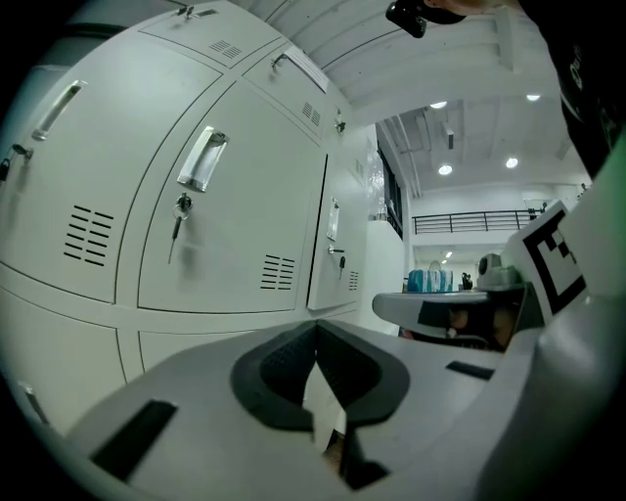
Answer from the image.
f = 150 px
Query: Need the farther of the point at 219,274 and the point at 361,256 from the camera.
Result: The point at 361,256.
Query: If I'm looking through this camera, how far away is the point at 220,261?
Result: 19.0 centimeters.
Query: Which is the closer of the two, the closed doors at 236,226 or the point at 371,163?
Result: The closed doors at 236,226.
Query: Compare the point at 232,347 with the point at 350,182: which one is closer to the camera?
Result: The point at 232,347.
Query: how far between the point at 219,274 and the closed doors at 236,226
Result: 7.5 centimeters.
